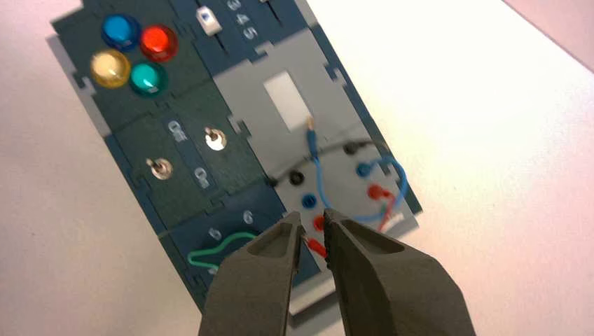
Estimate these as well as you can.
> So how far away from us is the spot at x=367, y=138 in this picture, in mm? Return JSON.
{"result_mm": 269}
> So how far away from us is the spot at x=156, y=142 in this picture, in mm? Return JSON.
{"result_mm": 260}
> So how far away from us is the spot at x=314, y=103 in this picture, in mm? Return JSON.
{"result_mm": 267}
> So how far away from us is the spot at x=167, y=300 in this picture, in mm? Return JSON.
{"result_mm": 341}
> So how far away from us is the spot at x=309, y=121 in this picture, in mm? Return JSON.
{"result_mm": 265}
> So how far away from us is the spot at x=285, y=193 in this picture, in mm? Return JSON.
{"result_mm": 264}
